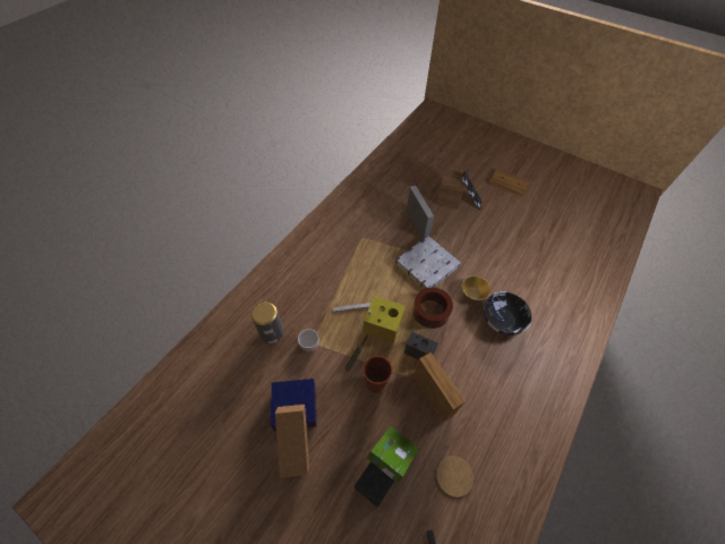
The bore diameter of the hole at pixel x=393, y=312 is 29 millimeters.
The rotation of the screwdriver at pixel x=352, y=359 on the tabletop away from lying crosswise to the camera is 61°.
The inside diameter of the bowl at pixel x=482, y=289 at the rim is 79 millimeters.
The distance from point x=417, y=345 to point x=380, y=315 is 125 millimeters.
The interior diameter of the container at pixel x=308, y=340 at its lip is 53 millimeters.
